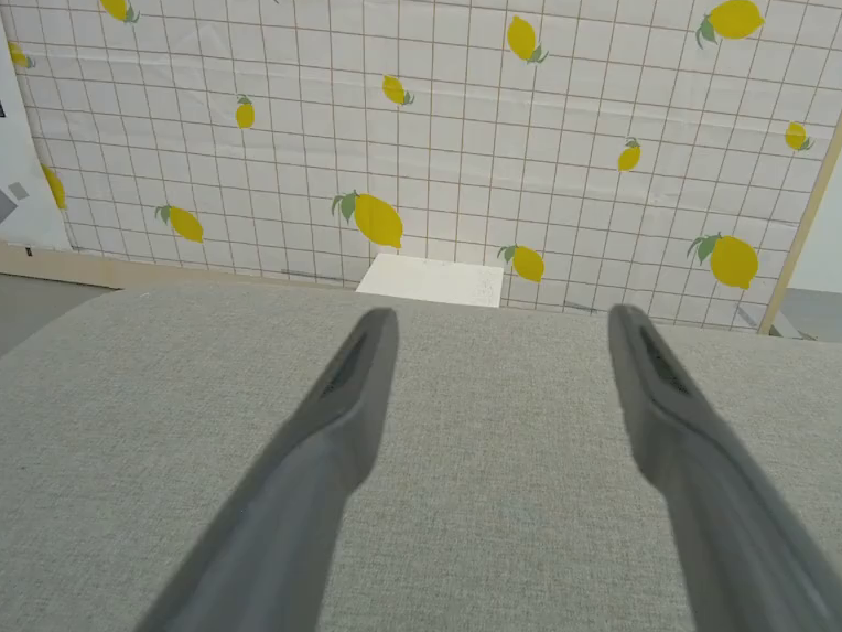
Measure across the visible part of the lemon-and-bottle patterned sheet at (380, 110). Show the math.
Actual span ≈ 124.0 cm
Edges: (20, 73), (822, 157)
Span in pixels = √((822 - 20)² + (157 - 73)²) = 806 px
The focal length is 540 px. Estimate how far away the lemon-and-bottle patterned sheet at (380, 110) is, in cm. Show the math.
Distance from the camera = focal length × actual span / span in pixels = 540 × 124.0 / 806 = 83.1 cm
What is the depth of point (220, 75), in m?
0.812
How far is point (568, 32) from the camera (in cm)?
74.6
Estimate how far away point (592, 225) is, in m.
0.880
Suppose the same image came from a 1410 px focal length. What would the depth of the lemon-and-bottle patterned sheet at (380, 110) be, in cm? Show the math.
Distance from the camera = focal length × actual span / span in pixels = 1410 × 124.0 / 806 = 216.9 cm
